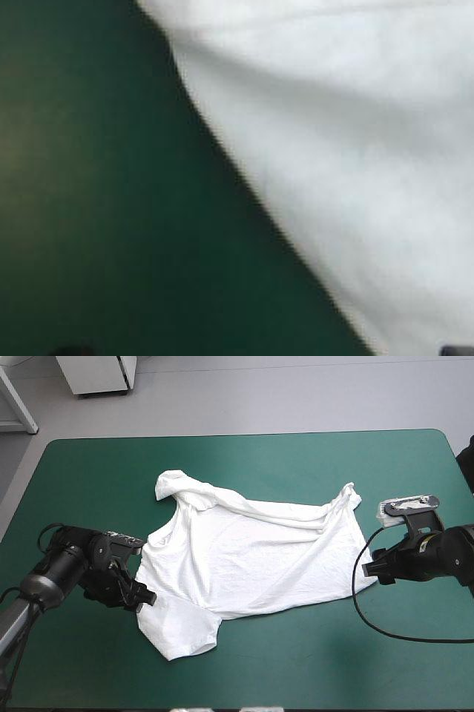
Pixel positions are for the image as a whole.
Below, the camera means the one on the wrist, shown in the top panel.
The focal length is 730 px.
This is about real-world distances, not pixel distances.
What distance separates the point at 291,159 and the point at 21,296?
77mm

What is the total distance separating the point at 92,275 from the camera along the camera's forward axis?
18.2 centimetres

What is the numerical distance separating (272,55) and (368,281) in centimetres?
5.8

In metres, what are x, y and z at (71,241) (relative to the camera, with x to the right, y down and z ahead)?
(-0.040, 0.016, 0.180)

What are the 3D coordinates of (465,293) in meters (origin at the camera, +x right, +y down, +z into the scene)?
(0.054, 0.027, 0.171)

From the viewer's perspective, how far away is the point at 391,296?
174mm

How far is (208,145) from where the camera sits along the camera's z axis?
0.564 feet

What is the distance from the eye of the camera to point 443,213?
170mm

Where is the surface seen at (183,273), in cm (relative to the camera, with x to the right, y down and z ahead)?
(-1.3, 2.4, 18.1)

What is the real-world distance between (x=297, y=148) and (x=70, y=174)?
5.4 cm

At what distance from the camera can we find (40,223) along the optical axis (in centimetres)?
17.9

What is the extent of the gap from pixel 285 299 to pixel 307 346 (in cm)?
1.4

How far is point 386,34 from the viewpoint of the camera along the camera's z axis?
16.0 centimetres

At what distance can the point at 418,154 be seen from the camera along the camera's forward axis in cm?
16.8

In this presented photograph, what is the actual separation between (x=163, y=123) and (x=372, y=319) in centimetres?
6.9

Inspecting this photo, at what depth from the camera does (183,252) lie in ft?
0.587

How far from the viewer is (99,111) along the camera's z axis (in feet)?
0.559
